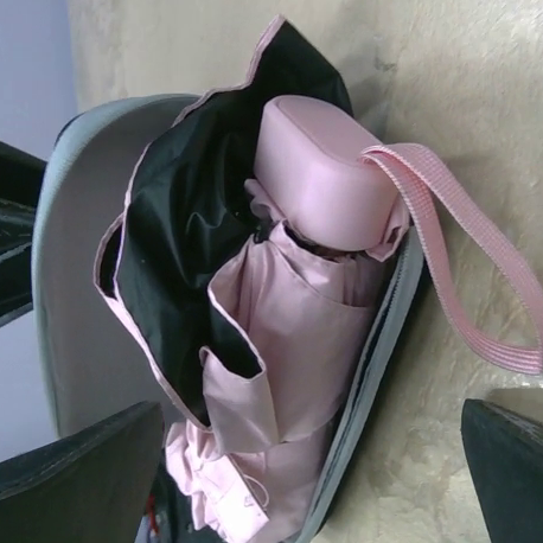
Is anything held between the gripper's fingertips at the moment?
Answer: No, nothing between the fingertips
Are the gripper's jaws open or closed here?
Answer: The gripper is open, with its two dark fingers spread wide apart.
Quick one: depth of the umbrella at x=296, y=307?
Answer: Around 0.14 m.
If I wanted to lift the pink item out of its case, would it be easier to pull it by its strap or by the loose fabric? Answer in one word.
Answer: Strap
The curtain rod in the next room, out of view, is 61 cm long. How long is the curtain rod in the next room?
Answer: 61 cm
